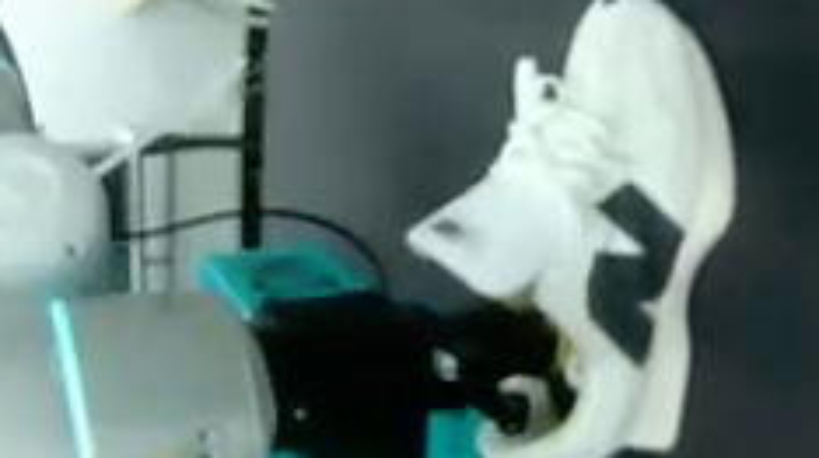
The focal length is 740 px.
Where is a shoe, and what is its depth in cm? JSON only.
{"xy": [600, 204], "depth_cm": 40.5}
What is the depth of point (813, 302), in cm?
36.5
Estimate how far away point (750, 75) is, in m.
0.40
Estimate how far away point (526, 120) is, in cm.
41.7
